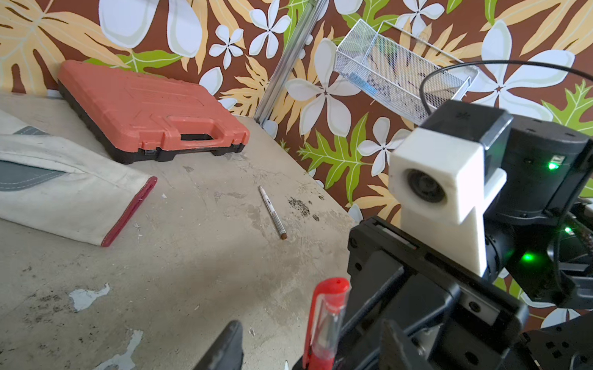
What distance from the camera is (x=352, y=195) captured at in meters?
0.743

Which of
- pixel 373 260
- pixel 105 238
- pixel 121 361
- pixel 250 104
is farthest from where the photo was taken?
pixel 250 104

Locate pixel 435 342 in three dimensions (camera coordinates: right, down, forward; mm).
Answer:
(77, 81, 134)

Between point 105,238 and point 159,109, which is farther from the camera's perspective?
point 159,109

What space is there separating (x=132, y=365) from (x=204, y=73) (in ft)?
1.864

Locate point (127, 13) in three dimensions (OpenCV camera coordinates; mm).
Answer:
(-282, -269, 453)

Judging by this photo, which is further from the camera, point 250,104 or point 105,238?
point 250,104

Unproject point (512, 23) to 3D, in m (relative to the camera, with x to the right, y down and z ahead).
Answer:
(0.436, -0.305, 0.495)

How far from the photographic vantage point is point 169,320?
0.888 ft

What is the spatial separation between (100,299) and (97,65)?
14.89 inches

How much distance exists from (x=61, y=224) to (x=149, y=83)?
0.309 meters

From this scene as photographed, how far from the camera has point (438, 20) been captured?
567mm

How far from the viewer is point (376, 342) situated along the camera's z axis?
11.6 cm

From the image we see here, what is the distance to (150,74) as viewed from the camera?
536 mm

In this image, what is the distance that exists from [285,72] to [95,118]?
0.539 m

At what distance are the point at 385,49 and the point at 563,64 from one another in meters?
0.352

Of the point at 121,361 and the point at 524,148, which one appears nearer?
the point at 524,148

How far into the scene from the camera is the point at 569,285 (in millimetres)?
170

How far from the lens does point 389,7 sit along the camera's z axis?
2.047 ft

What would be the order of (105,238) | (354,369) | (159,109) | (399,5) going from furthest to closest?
(399,5) > (159,109) > (105,238) > (354,369)

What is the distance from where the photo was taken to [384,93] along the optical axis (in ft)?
1.758

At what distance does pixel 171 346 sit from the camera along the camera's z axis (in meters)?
0.254

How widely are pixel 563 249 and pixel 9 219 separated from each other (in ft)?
1.585
